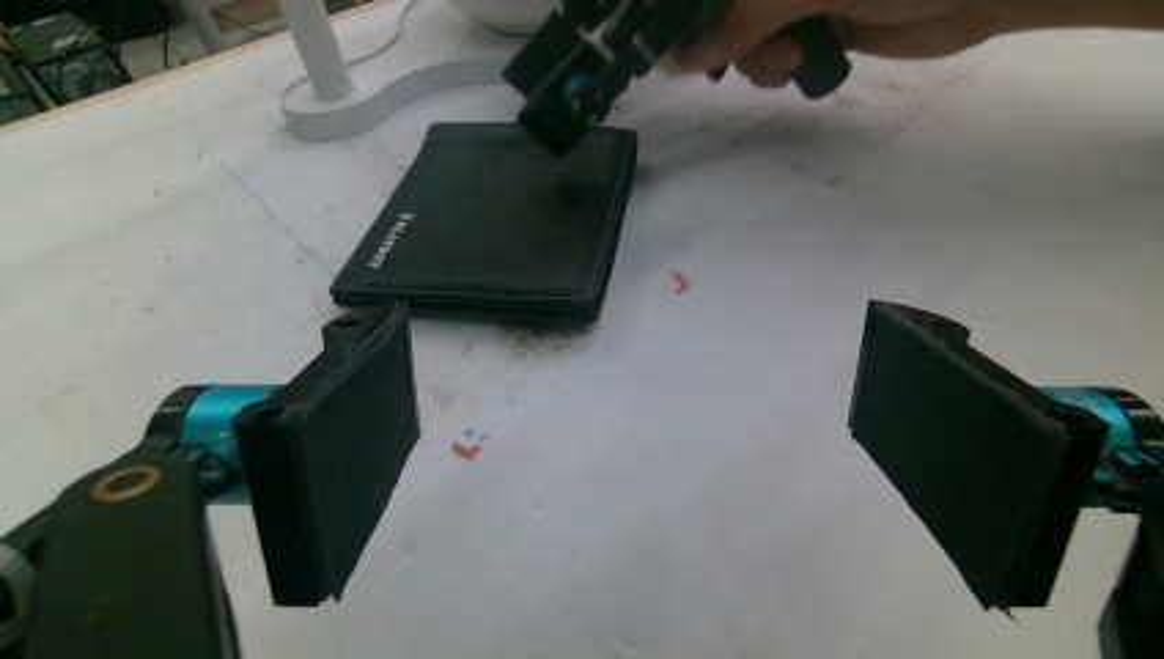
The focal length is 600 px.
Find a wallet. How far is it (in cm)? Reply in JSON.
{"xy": [490, 240], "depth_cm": 22.5}
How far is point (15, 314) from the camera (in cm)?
23.6
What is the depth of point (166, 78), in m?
0.387
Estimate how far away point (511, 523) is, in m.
0.164
